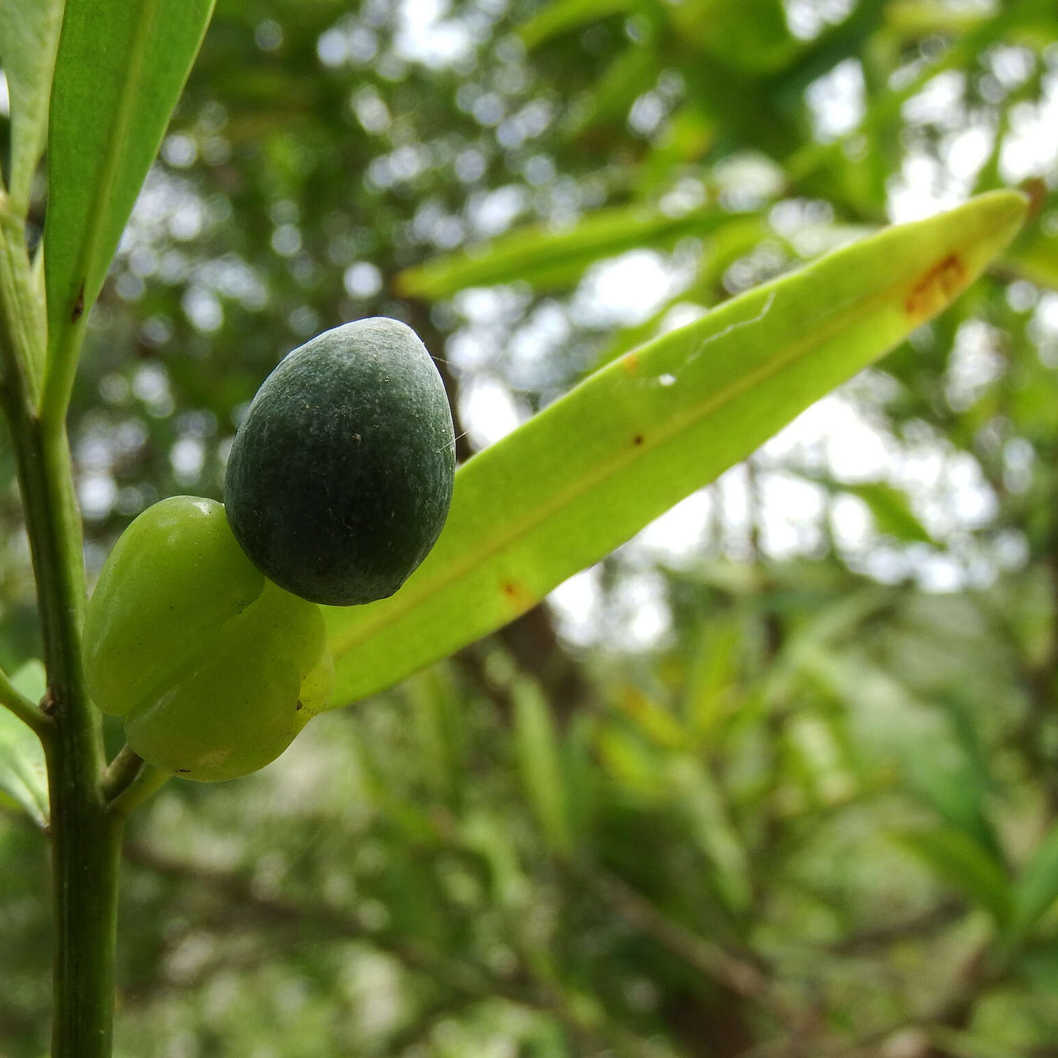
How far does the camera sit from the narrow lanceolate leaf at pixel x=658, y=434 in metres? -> 0.07 meters
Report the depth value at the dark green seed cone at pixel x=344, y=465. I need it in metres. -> 0.06 meters
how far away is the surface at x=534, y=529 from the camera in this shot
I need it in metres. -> 0.07 meters
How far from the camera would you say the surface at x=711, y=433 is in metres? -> 0.07 meters
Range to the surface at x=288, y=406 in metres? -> 0.06 meters
